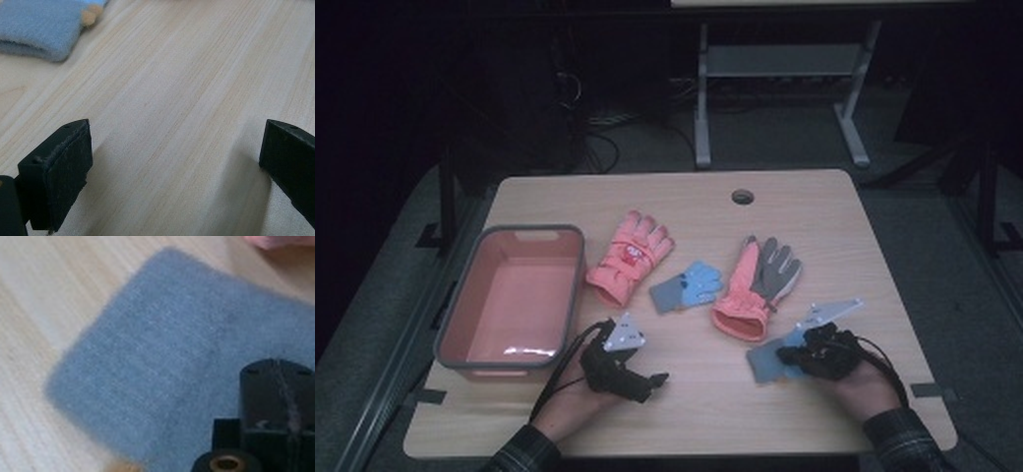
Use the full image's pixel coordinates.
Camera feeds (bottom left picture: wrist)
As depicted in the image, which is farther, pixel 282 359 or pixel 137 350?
pixel 137 350

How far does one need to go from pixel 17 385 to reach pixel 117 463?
0.132 feet

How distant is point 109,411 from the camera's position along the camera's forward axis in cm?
12.6

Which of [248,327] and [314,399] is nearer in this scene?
[314,399]

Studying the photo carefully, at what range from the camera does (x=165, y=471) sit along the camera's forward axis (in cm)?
11.4

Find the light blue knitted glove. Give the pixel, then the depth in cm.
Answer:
(229, 363), 11.0 cm

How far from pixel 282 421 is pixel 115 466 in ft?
0.194

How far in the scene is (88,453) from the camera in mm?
123

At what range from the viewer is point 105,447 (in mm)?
122

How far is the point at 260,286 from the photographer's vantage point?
128 millimetres

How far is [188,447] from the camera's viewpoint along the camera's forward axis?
0.343ft

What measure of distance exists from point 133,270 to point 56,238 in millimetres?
31

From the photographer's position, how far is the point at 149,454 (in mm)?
118

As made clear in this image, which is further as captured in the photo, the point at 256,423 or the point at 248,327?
the point at 248,327

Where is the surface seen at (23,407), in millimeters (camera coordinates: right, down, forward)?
(-38, 16, 133)

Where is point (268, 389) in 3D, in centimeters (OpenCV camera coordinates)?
(2.2, 0.7, 8.4)

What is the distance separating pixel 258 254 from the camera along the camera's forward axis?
0.132 metres
